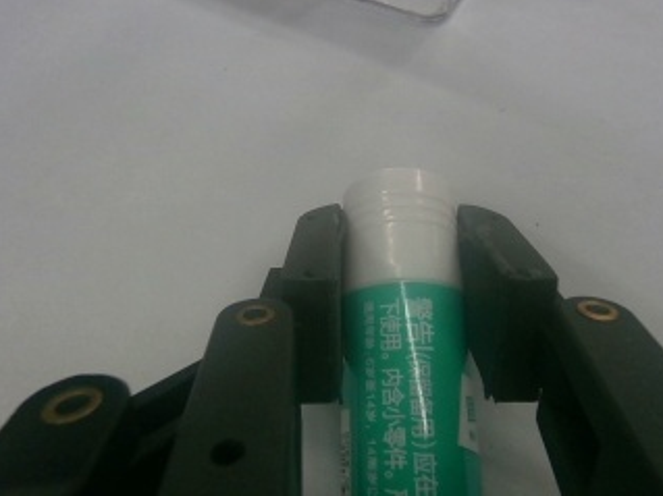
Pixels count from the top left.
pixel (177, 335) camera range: 11.3 centimetres
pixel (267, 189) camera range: 12.8 centimetres
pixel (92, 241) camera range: 12.8 centimetres
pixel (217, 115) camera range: 14.3 centimetres
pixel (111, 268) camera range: 12.3 centimetres
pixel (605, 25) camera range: 14.2 centimetres
